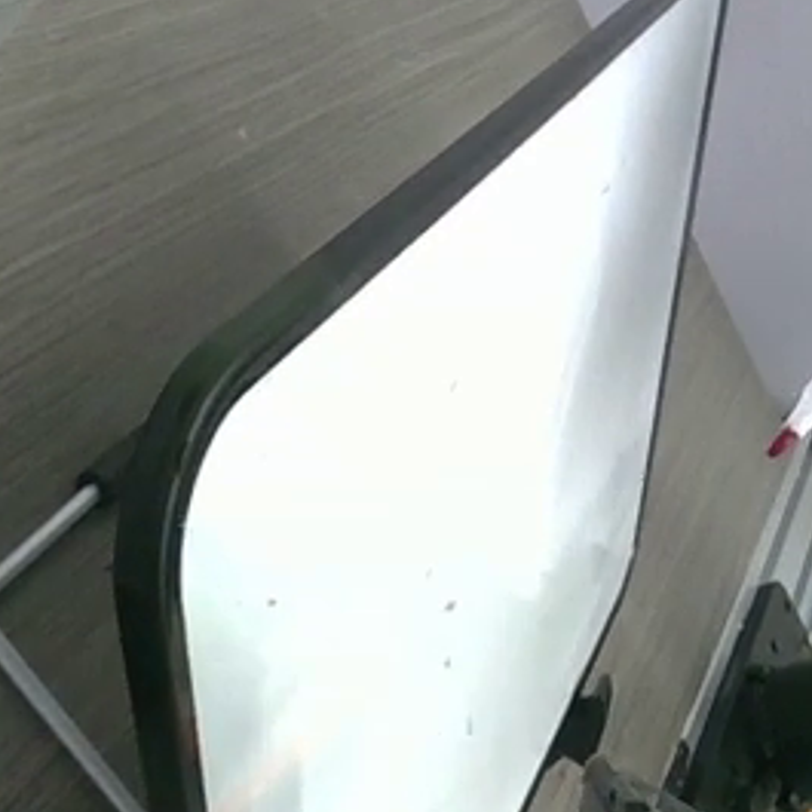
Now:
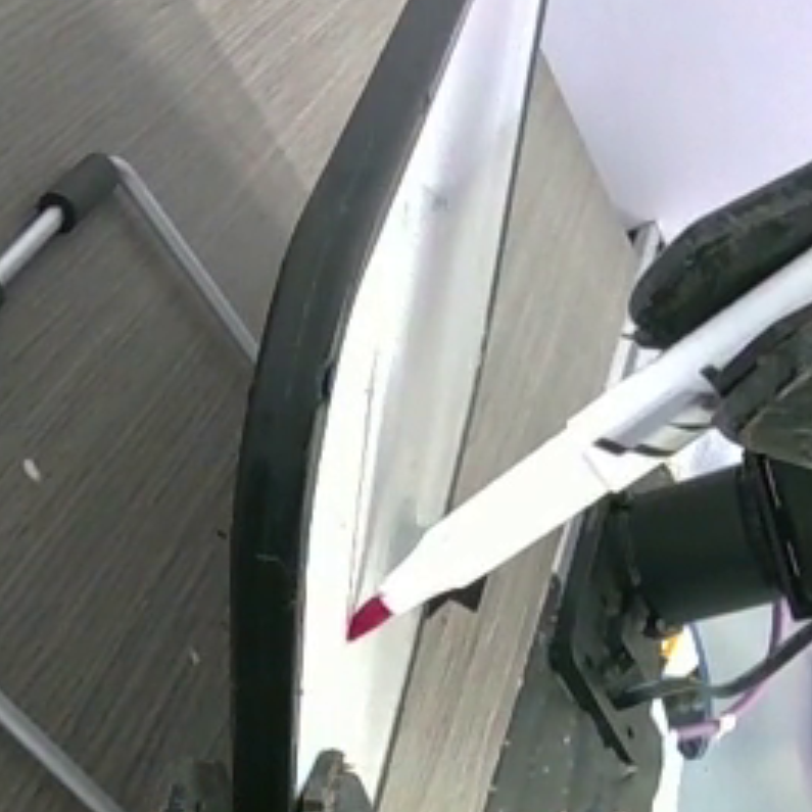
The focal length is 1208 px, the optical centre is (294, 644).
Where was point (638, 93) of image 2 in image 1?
[794, 288]
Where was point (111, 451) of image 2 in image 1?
hidden
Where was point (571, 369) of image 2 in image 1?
[713, 544]
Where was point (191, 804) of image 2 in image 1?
on the gripper
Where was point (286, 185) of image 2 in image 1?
hidden
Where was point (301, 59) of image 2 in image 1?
hidden
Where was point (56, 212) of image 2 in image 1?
hidden
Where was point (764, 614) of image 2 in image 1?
out of view
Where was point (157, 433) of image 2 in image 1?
hidden
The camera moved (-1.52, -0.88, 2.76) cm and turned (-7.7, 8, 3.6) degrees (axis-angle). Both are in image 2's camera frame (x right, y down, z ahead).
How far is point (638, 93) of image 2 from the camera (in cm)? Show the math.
In image 1: (794, 288)
Lens distortion: small
With the camera's turn undone = (794, 288) rotated by (7.7, -8, -3.6) degrees = (598, 98)
Disparity in x = 598 - 638 = -40 px
Pixels from centre = 598 - 294 = 304 px
Depth = (focal length * move right - pixels from centre * move ahead) / disparity = (1208 * (-1.52) - 304 * 2.76) / (-40) = (-1836.16 - 839.04) / (-40) = -2675.2 / (-40) = 66.9 cm
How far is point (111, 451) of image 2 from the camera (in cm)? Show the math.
In image 1: hidden, so can't triangulate
Depth ≈ 29.3 cm
